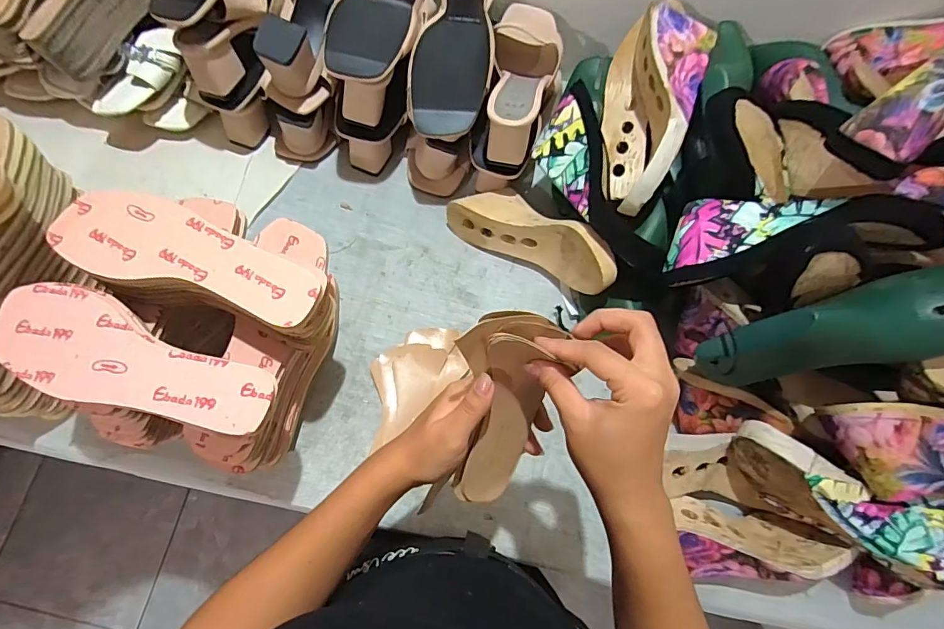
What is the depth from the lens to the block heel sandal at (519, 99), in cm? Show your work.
Edges: (535, 6), (519, 173)
Physical span parallel to the image plane ≈ 20.6 cm
Span in pixels = √((535 - 519)² + (173 - 6)²) = 168 px
Focal length ≈ 470 px
Distance from the camera = focal length × physical span / span in pixels = 470 × 20.6 / 168 = 57.6 cm
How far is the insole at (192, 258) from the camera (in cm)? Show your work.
Edges: (55, 219), (321, 293)
Physical span parallel to the image plane ≈ 24.1 cm
Span in pixels = √((321 - 55)² + (293 - 219)²) = 276 px
Distance from the camera = focal length × physical span / span in pixels = 470 × 24.1 / 276 = 41.0 cm
